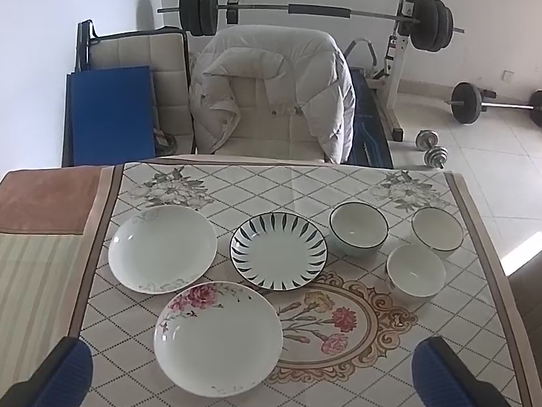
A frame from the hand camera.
Starting from the centre of the picture, which direction leads toward the white bowl seen at (415,271), left or right? Answer: right
To hold on to the white bowl seen at (415,271) for as long as possible while panning, which way should the camera go, left or right? Answer: right
